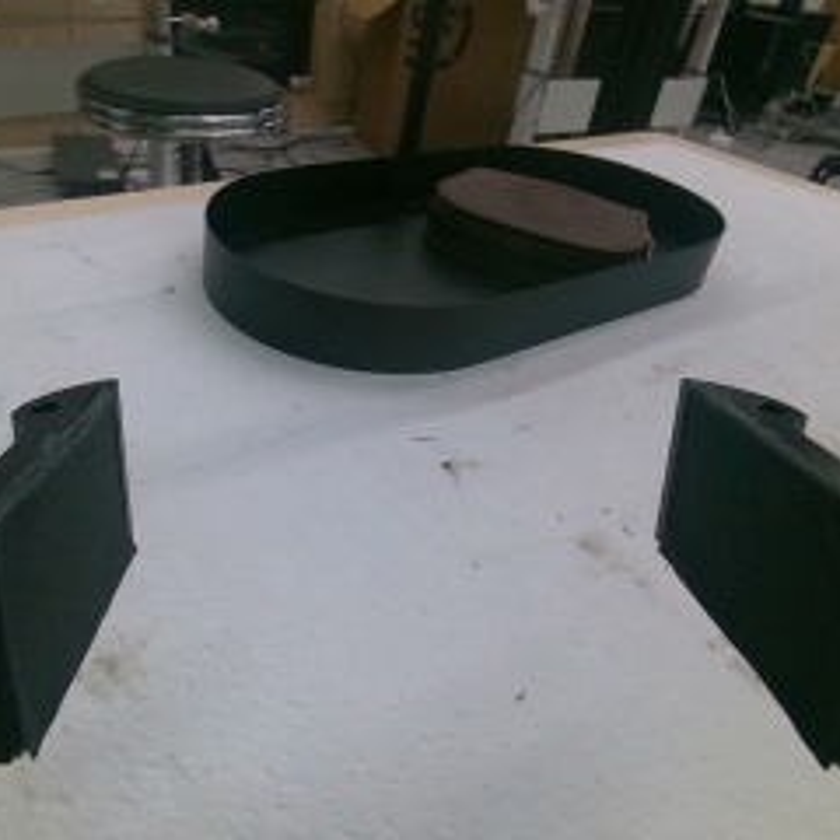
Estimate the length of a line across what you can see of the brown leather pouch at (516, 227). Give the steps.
Physical size ≈ 10.4 cm
Edge pixels: (433, 206), (640, 258)
Apparent size = sqrt((640 - 433)^2 + (258 - 206)^2) = 213 px
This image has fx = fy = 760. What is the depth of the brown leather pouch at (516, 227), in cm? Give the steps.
Distance = focal length * physical size / apparent size = 760 * 10.4 / 213 = 37.1 cm
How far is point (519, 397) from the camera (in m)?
0.29
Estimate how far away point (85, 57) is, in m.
1.68
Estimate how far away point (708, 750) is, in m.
0.18
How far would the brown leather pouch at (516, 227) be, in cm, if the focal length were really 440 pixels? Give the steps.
Distance = focal length * physical size / apparent size = 440 * 10.4 / 213 = 21.5 cm
